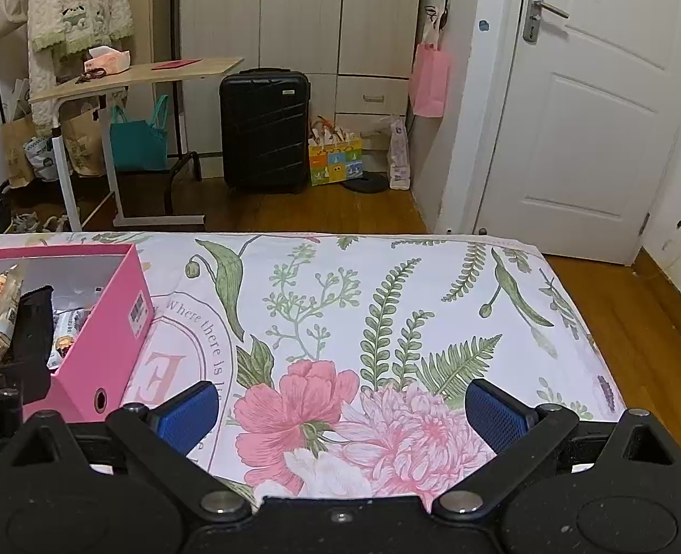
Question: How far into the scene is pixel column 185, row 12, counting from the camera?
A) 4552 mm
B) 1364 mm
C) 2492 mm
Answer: B

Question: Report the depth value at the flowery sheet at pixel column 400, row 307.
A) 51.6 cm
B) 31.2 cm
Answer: A

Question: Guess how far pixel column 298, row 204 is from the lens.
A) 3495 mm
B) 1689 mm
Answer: B

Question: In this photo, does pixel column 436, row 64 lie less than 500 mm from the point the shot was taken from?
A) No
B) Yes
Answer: A

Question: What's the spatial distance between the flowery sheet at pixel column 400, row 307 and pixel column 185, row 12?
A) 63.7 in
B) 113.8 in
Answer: A

